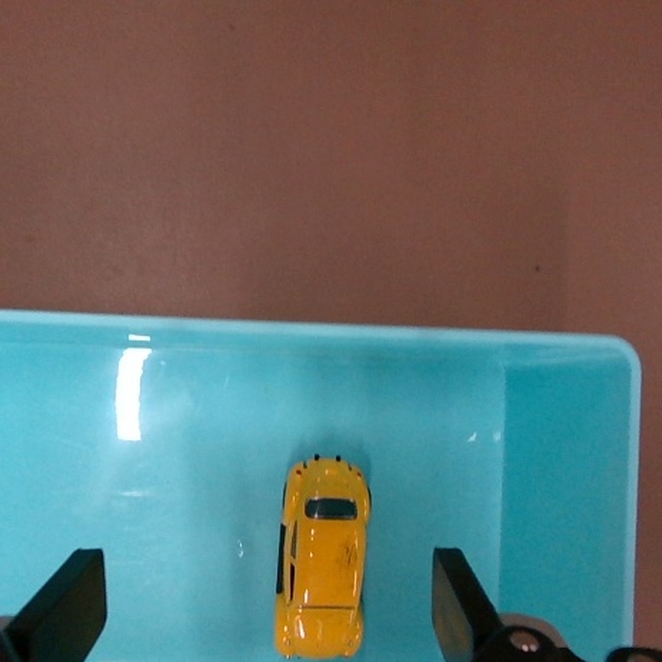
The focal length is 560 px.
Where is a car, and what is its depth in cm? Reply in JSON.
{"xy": [323, 554], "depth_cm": 25.3}
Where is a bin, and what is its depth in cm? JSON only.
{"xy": [43, 429], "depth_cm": 28.1}
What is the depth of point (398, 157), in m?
0.30
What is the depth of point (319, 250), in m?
0.30
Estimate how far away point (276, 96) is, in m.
0.29
